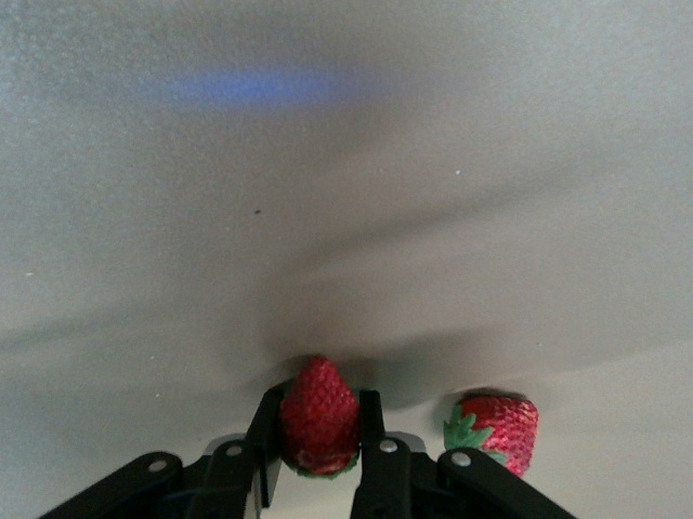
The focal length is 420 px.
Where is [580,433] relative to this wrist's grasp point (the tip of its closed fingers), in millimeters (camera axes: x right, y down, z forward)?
(115, 18, 23)

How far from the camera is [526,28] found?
0.302 feet

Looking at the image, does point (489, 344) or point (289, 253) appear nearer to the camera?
point (289, 253)

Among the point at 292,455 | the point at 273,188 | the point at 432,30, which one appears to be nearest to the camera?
the point at 432,30

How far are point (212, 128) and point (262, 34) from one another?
2.5cm

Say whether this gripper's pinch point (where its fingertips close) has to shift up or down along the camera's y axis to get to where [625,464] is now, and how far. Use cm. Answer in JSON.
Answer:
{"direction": "down", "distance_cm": 4.0}

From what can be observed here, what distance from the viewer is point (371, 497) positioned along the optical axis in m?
0.089

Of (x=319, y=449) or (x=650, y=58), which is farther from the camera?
(x=319, y=449)

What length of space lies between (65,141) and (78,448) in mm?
142

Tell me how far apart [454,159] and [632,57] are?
46 mm

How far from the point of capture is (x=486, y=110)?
0.102 meters

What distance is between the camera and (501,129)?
10.5 cm

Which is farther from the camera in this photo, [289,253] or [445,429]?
[445,429]

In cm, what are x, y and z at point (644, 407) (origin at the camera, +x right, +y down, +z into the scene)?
(12.6, 6.2, 17.7)

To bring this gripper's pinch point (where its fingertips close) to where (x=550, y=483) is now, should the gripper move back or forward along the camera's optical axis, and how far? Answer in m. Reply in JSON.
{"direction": "forward", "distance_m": 0.049}

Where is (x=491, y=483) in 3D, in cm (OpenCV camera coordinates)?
(3.4, 5.3, 9.8)

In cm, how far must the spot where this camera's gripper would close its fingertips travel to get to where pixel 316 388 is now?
3.0

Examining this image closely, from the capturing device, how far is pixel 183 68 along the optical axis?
0.310 ft

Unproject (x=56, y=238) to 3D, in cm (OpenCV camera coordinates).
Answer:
(-8.4, -0.7, 11.9)

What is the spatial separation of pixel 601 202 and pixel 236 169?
10.2 centimetres

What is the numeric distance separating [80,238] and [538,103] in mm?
128

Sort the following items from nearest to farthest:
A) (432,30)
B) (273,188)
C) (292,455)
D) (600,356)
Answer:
(432,30)
(273,188)
(292,455)
(600,356)

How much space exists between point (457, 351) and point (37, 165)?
0.140m

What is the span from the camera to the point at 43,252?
121mm

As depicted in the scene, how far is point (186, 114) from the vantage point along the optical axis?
100 millimetres

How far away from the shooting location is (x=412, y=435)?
0.178 meters

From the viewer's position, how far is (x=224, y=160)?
107mm
